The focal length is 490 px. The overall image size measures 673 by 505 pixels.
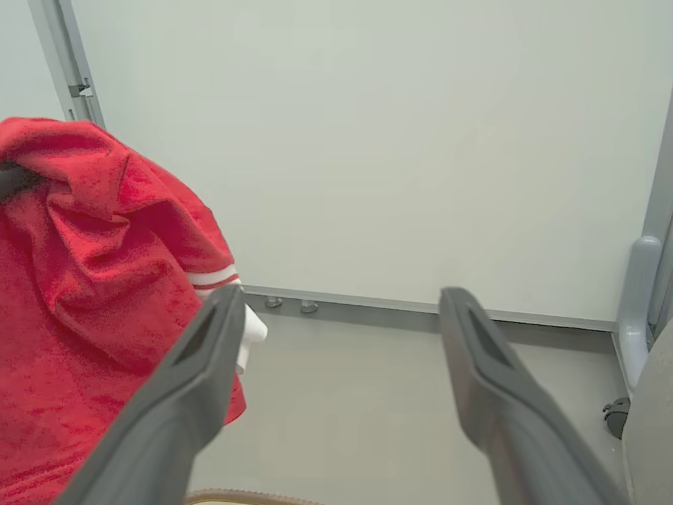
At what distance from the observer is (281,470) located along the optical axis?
70.1 cm

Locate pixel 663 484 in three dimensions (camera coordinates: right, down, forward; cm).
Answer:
(27.0, 19.2, 40.1)

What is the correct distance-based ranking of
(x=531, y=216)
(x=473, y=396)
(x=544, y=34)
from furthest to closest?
1. (x=531, y=216)
2. (x=544, y=34)
3. (x=473, y=396)

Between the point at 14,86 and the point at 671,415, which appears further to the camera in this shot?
the point at 14,86

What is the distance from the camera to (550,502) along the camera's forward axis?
0.063 metres

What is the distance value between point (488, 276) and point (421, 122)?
28.8 cm

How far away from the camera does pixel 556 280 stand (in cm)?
81.8

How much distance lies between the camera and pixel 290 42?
0.780 m

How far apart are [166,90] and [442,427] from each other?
0.744 meters

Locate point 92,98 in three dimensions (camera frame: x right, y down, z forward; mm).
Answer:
(-464, -293, 916)

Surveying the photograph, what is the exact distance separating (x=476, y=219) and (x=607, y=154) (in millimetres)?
209

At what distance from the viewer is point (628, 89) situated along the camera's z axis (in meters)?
0.672

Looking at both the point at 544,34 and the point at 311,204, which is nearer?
the point at 544,34

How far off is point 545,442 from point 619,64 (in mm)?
743

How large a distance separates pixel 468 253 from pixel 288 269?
350mm

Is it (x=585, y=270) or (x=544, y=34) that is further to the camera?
(x=585, y=270)

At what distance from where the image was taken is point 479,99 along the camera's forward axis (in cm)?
73.5

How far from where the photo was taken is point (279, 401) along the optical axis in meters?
0.827

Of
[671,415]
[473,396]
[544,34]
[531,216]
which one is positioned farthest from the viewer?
[531,216]

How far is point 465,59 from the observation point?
0.716 metres

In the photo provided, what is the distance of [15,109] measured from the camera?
72.9 centimetres

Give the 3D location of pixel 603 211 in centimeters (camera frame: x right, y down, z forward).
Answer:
(40.4, -6.2, 75.0)

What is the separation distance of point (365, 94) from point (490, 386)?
0.750 metres
